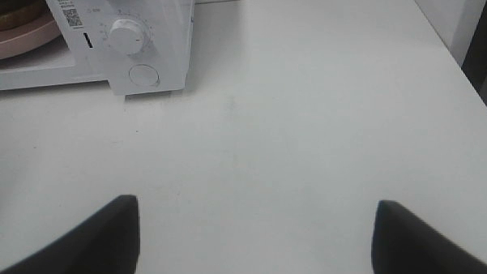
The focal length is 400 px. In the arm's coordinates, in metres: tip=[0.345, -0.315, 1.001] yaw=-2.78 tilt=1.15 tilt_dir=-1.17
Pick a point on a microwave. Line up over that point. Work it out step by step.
Microwave: at (163, 22)
Where the gripper would land: below the picture
Error right in the picture ≈ -0.109 m
Error up in the picture ≈ 0.331 m
Picture right, in the arm's axes = (cos(yaw), sin(yaw)) = (cos(-2.78), sin(-2.78)) = (-0.935, -0.354)
Picture up, in the arm's axes = (-sin(yaw), cos(yaw)) = (0.354, -0.935)
Move = error right × picture right + error up × picture up = -0.109 × (-0.935, -0.354) + 0.331 × (0.354, -0.935) = (0.219, -0.271) m
Goal = tip + move = (0.345, -0.315) + (0.219, -0.271) = (0.564, -0.586) m
Distance to move = √(0.219² + (-0.271)²) = 0.348 m
Lined up to begin with (within 0.02 m)? 0.348 ≥ 0.02, so no
